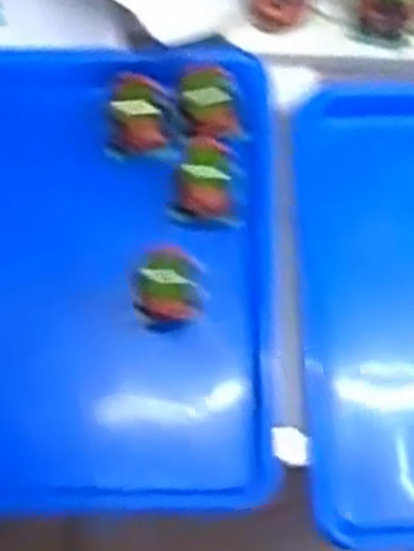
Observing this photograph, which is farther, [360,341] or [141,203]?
[360,341]

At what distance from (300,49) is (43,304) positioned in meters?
0.26

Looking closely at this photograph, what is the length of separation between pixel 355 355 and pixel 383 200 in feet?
0.45

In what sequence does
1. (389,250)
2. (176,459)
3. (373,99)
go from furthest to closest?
(389,250) → (373,99) → (176,459)

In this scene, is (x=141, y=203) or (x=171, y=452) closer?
(x=171, y=452)

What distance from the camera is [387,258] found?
0.77 metres

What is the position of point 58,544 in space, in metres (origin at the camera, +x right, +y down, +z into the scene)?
(-0.228, 0.409, 1.389)

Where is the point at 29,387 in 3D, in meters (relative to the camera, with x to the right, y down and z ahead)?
(-0.124, 0.079, 0.647)

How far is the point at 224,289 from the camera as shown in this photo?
2.193ft

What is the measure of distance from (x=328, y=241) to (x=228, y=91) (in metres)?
0.17

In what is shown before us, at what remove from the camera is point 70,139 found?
2.290 ft

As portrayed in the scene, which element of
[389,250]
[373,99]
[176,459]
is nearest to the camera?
[176,459]

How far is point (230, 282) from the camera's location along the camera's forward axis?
0.67 metres

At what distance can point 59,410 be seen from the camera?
2.093ft

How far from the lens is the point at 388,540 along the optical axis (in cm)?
58.4

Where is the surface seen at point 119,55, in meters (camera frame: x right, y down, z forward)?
(-0.062, -0.157, 0.693)

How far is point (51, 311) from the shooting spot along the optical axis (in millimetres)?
673

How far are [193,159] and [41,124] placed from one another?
4.79 inches

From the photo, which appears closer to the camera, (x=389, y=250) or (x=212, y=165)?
(x=212, y=165)

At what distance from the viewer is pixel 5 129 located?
27.64 inches

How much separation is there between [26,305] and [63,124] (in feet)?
0.45

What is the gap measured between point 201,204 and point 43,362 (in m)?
0.16

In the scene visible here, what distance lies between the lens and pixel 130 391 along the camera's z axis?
25.25 inches
